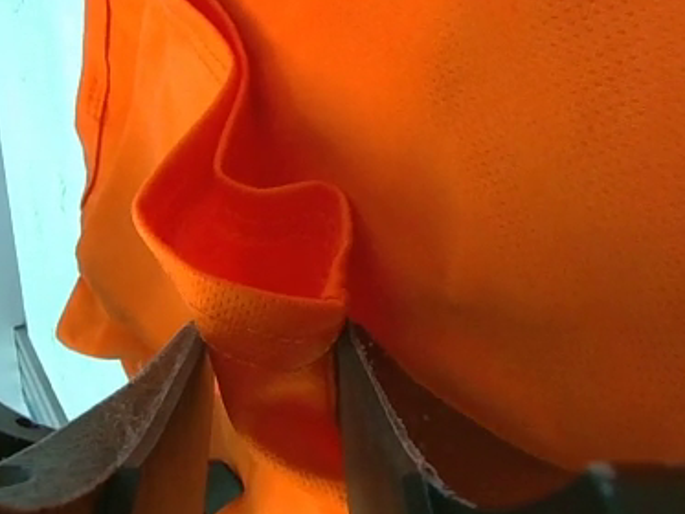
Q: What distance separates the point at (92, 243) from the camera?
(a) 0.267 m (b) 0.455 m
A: (a) 0.267 m
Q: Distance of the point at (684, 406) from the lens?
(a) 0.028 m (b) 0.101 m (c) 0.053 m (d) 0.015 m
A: (b) 0.101 m
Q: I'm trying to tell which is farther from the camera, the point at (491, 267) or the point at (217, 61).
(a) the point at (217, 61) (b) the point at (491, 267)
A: (a) the point at (217, 61)
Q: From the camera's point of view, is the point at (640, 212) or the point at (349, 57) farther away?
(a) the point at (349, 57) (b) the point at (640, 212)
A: (a) the point at (349, 57)
